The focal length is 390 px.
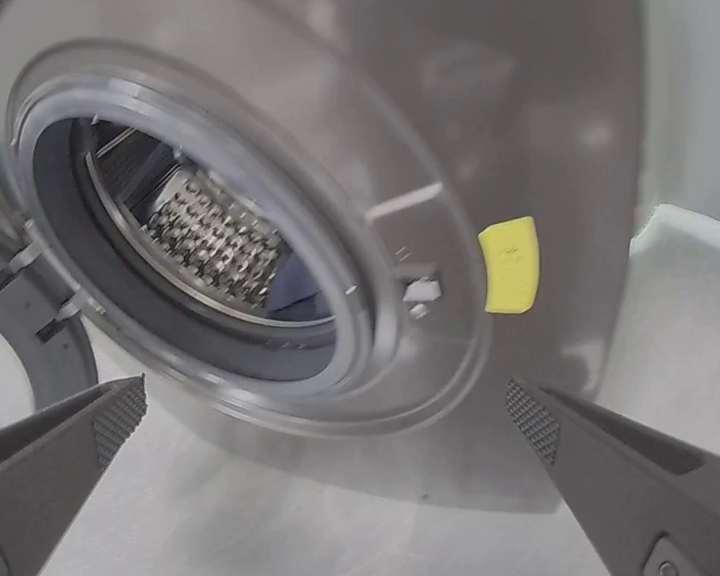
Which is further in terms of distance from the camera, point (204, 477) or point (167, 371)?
point (204, 477)

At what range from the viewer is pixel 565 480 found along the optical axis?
3.47 inches

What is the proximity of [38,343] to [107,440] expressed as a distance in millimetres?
388

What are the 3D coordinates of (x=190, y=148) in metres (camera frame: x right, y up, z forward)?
(-0.082, 0.065, 0.167)

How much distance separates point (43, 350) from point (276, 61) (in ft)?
1.370

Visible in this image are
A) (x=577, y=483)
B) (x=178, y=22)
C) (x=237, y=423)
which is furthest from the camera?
(x=237, y=423)

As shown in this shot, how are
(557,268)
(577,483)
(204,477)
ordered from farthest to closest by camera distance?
1. (204,477)
2. (557,268)
3. (577,483)

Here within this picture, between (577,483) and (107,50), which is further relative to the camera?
(107,50)

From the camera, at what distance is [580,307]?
0.176m

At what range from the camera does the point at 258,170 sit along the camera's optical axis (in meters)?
0.170

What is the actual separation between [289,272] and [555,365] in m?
0.305

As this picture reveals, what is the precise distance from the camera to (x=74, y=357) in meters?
0.380

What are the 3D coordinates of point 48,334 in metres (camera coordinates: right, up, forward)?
(-0.329, -0.069, 0.351)

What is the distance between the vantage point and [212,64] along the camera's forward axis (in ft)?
0.449

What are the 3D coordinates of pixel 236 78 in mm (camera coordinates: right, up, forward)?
(-51, 85, 140)

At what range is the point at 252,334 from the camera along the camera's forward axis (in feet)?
1.413

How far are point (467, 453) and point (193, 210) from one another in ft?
1.662

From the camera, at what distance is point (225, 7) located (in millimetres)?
112

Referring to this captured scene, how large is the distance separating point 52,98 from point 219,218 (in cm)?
43.4

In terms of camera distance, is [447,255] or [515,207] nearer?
[515,207]

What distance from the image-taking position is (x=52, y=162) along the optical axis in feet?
0.833

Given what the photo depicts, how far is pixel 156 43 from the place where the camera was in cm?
13.5

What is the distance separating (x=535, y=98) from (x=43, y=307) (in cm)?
45.8
